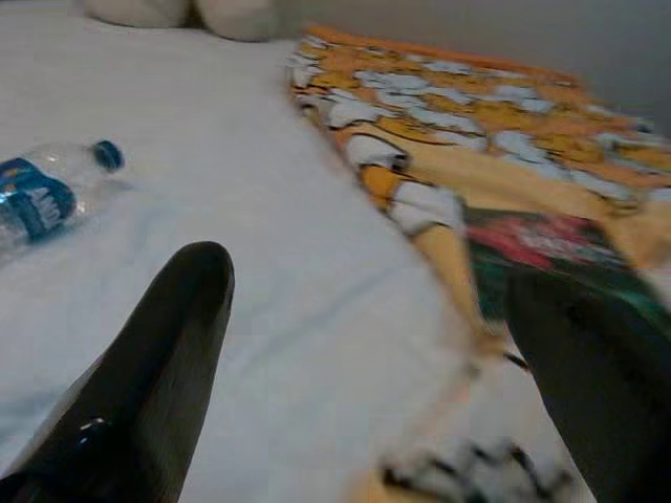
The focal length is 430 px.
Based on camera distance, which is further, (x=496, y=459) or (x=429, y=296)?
(x=429, y=296)

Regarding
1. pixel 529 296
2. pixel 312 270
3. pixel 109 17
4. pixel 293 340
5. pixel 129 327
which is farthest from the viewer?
pixel 109 17

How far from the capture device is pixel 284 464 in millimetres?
236

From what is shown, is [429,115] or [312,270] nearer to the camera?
[312,270]

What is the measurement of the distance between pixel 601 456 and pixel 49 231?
0.388 m

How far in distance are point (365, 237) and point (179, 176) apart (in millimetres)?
213

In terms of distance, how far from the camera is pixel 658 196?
55.7cm

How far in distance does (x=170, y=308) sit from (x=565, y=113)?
969 mm

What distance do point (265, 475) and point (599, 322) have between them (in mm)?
211

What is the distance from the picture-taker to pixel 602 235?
40.6 cm

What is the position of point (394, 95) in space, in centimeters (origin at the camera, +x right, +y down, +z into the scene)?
(11.4, -28.7, 79.6)

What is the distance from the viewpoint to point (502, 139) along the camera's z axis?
668mm

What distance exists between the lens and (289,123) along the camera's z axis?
0.635m

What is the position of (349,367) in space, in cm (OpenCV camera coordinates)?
(1.0, 7.9, 28.5)

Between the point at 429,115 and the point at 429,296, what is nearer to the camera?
the point at 429,296

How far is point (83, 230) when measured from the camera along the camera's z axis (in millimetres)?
356

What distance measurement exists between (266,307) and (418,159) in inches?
10.44

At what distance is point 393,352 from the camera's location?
29.8 centimetres

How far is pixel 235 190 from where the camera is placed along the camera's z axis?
0.450 meters

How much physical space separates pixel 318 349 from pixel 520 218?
26.0 centimetres

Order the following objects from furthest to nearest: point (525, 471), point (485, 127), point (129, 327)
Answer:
point (485, 127)
point (525, 471)
point (129, 327)

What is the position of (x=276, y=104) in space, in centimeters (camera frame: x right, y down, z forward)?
(-9.5, -23.8, 69.9)

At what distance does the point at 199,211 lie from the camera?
0.408 m
